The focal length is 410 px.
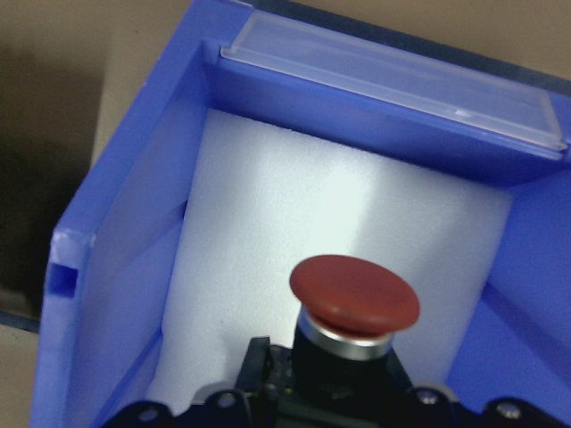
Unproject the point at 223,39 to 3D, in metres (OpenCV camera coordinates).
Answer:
(-0.028, -0.075, 0.179)

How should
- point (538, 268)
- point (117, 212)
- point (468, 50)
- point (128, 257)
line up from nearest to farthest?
point (117, 212)
point (128, 257)
point (538, 268)
point (468, 50)

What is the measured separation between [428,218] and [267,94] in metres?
0.11

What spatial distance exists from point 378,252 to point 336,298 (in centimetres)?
11.8

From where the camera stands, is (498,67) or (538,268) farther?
(498,67)

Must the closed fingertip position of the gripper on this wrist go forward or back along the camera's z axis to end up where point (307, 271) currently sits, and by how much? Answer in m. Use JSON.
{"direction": "back", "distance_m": 0.024}

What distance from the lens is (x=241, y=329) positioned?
0.25 meters

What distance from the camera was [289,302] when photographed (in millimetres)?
243

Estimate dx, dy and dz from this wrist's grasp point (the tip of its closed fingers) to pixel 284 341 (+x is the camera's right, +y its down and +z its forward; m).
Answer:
(-0.014, 0.019, 0.087)

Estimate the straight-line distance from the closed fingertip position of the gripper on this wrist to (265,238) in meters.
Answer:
0.09

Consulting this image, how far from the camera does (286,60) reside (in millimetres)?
180

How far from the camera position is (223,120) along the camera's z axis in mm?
221

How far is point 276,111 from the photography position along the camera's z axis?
20.8cm

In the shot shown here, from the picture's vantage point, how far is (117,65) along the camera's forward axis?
24.8 centimetres

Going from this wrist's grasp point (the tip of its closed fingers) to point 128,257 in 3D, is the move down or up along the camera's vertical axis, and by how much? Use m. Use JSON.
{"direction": "up", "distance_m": 0.041}

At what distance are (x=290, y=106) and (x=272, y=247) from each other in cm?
8.0

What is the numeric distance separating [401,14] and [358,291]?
0.592 ft

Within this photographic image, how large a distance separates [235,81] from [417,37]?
0.387 ft

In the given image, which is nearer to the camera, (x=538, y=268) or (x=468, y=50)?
(x=538, y=268)

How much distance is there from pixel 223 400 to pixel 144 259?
0.292 feet

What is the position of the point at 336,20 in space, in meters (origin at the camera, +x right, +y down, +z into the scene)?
(0.028, -0.111, 0.238)

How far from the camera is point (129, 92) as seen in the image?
0.25 meters

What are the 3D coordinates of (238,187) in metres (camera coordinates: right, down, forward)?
(-0.027, -0.015, 0.229)

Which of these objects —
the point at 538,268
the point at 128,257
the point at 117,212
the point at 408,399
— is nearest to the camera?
the point at 408,399

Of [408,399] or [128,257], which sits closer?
[408,399]

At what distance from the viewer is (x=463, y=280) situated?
0.24 meters

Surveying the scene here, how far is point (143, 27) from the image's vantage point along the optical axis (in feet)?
0.80
